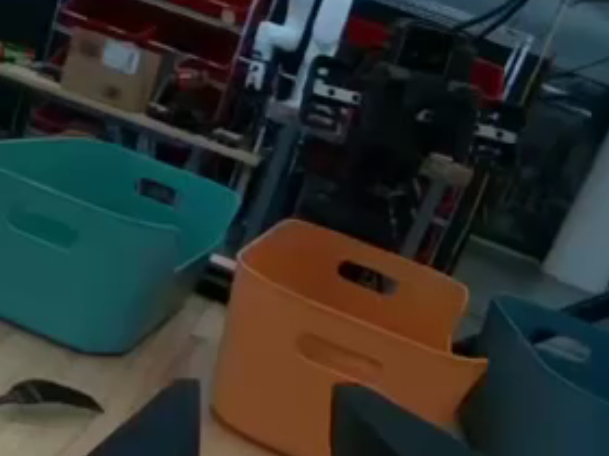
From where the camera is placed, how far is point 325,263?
27.54 inches

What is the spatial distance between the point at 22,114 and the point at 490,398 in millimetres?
3120

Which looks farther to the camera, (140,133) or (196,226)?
(140,133)

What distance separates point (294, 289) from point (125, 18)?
3998mm

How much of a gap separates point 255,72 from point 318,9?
42.9cm

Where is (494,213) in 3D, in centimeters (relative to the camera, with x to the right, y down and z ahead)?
(133.6, -8.8, 527.6)

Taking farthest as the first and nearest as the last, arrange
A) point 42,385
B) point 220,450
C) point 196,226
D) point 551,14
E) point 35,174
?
point 551,14
point 196,226
point 35,174
point 220,450
point 42,385

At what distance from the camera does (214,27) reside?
424.1 centimetres

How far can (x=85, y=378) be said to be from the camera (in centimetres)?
48.7

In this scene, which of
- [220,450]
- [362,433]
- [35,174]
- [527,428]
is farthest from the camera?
[35,174]

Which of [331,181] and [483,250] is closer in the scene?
[331,181]

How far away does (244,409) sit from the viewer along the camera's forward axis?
467 mm

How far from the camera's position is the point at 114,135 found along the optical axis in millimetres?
3018

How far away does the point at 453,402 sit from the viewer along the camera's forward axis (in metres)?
0.456

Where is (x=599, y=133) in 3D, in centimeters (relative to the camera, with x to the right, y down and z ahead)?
(197.8, -62.7, 515.4)

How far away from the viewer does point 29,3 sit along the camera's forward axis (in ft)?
13.823

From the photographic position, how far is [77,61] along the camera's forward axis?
279.2 centimetres

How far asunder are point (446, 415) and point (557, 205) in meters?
5.060

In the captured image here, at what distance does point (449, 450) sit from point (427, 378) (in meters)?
0.368

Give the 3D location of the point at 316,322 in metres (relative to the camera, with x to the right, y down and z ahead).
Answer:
(0.006, 0.059, 0.441)

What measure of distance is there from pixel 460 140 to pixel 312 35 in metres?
2.236

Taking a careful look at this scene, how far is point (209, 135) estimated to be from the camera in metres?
2.946

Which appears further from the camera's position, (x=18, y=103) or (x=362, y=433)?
(x=18, y=103)
